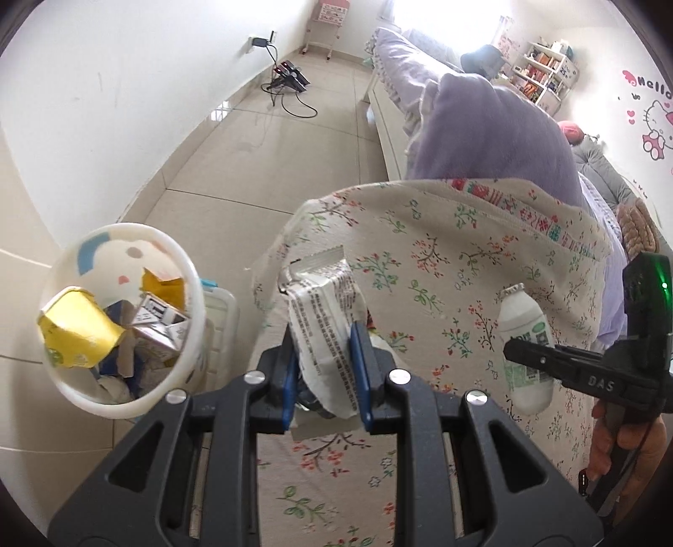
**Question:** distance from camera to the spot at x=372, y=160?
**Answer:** approx. 98.2 cm

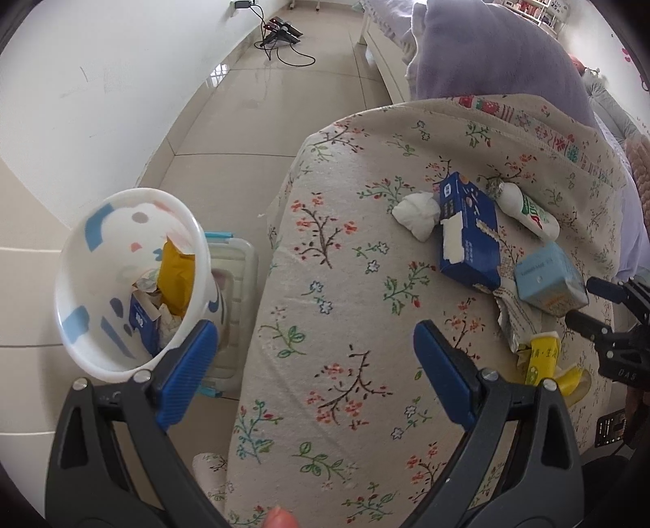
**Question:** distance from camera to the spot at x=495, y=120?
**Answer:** approx. 17.7 cm

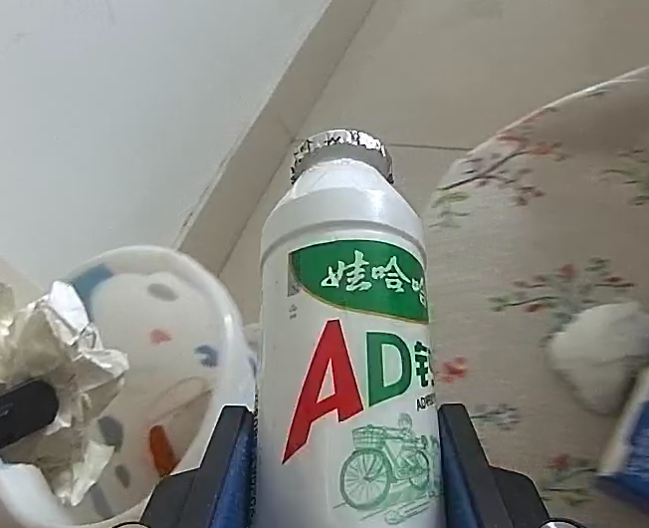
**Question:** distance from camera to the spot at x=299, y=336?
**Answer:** approx. 11.2 cm

